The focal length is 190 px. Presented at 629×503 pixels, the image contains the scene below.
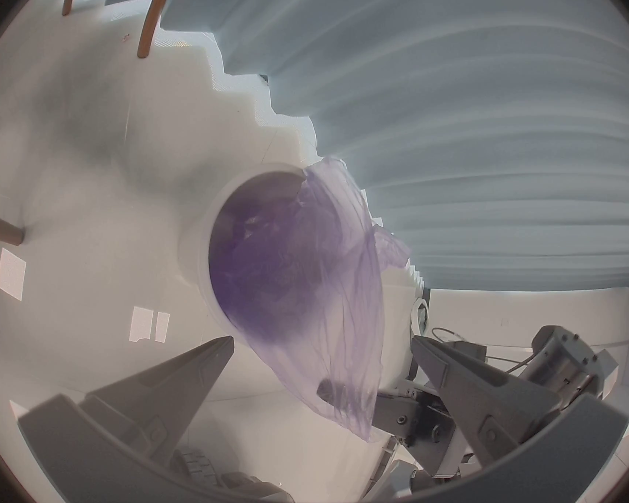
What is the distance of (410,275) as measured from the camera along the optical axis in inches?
60.03

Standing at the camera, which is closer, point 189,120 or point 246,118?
point 189,120

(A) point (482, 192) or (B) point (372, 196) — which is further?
(B) point (372, 196)

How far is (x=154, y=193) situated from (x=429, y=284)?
2165mm

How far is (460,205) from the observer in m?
0.605

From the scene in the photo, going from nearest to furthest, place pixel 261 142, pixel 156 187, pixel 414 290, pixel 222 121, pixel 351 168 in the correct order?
pixel 156 187 → pixel 222 121 → pixel 261 142 → pixel 351 168 → pixel 414 290

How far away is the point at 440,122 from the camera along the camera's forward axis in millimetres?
332

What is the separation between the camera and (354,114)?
436 mm

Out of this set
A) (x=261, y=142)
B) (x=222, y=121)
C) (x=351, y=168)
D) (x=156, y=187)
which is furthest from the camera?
(x=351, y=168)

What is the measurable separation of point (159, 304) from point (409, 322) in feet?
6.111

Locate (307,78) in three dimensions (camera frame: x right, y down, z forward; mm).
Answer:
(-18, -378, 322)

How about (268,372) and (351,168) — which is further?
(351,168)

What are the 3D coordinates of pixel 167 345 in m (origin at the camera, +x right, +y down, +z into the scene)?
(-0.288, 0.185, 0.293)

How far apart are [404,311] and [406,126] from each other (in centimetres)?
144.1

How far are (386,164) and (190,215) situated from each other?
1.967 feet

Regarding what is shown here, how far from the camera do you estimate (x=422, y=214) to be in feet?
2.572

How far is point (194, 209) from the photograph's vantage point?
34.1 cm

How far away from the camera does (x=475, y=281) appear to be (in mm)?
1300

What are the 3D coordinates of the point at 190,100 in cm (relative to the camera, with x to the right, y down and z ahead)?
(-27.8, -33.2, 30.2)

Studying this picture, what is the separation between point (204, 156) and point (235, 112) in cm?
15.8

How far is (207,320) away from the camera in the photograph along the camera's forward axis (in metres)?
0.363

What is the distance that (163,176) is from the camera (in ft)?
0.947

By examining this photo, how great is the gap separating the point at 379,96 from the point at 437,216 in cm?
59.0
